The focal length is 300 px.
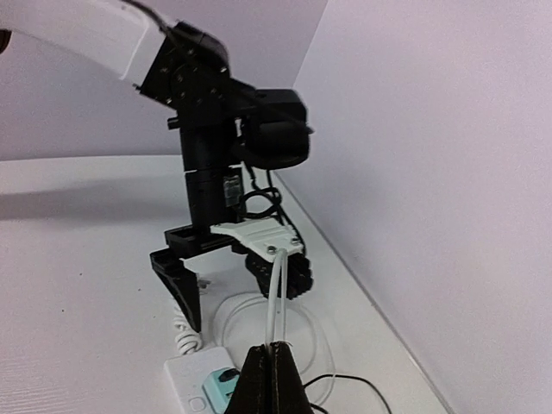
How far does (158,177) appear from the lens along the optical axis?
1.872 ft

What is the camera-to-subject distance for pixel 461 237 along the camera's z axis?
37.9 cm

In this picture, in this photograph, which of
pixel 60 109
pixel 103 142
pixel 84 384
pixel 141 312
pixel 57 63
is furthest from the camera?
pixel 103 142

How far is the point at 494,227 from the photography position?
0.332 metres

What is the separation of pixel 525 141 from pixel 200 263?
1.653 feet

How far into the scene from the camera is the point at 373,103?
1.629 feet

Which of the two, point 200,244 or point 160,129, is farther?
point 160,129

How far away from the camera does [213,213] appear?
26.4cm

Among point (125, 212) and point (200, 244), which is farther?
point (125, 212)

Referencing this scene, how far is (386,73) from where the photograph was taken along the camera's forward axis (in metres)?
0.461

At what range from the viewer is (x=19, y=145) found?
1.481ft

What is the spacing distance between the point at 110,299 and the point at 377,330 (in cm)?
41.7

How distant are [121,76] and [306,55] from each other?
541mm

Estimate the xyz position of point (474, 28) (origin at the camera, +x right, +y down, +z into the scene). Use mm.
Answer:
(300, -262, 307)

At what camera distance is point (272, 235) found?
246mm

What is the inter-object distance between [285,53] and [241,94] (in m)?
0.464

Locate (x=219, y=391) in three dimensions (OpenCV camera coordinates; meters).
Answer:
(-0.048, 0.175, 0.243)

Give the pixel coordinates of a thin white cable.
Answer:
(272,295)
